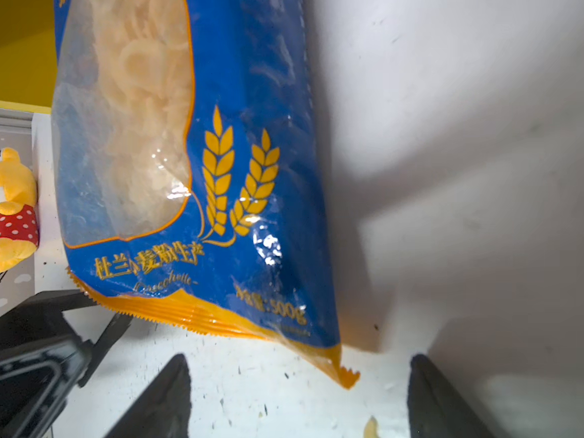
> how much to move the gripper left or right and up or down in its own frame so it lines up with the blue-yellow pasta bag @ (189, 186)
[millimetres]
Move 38 mm left and 29 mm up.
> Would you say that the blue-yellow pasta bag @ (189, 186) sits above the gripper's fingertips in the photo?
Yes.
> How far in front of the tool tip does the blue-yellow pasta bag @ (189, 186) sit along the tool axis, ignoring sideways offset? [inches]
Still 1.8 in.
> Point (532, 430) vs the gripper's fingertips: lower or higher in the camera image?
Point (532, 430) is lower in the camera image.
